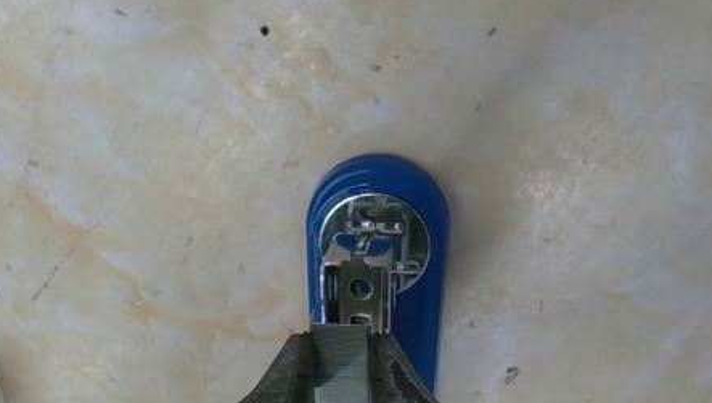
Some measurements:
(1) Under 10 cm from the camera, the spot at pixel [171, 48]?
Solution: No.
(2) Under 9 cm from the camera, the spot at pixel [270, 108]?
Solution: No.
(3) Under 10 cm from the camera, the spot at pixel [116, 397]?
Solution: No.
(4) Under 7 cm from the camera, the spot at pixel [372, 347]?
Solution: No.
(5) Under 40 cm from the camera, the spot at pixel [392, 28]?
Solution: Yes.
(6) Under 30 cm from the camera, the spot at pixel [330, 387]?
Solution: Yes.
